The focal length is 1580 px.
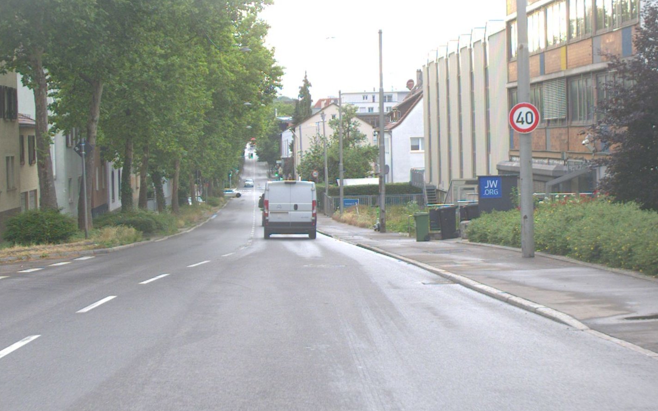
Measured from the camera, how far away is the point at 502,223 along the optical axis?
41.3 meters

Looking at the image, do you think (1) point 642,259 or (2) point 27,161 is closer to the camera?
(1) point 642,259

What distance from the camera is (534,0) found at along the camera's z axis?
75.0m

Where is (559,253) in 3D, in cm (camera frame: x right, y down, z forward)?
(453, 94, 3125)

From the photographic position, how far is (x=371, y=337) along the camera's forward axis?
15.5 metres

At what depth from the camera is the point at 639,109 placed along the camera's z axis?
36.3 m

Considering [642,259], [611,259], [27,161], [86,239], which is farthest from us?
[27,161]

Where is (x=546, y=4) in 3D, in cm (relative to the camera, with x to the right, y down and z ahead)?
(977, -897, 7136)

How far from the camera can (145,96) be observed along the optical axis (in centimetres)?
5962

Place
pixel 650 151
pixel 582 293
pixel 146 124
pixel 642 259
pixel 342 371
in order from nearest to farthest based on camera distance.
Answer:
pixel 342 371 < pixel 582 293 < pixel 642 259 < pixel 650 151 < pixel 146 124

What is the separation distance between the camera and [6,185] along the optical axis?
2479 inches

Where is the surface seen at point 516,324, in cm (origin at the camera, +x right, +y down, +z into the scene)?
(202, 127, 1706)

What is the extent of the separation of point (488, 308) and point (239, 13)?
148 feet

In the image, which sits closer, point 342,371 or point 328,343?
point 342,371

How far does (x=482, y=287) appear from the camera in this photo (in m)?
23.3

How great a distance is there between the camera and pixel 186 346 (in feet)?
47.7

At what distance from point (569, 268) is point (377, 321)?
993cm

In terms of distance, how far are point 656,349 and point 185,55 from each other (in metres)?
48.0

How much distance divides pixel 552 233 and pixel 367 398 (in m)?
22.3

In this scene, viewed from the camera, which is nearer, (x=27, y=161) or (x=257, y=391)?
(x=257, y=391)

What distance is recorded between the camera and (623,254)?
26238 millimetres

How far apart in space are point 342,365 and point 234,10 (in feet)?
168

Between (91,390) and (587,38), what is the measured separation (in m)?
53.9
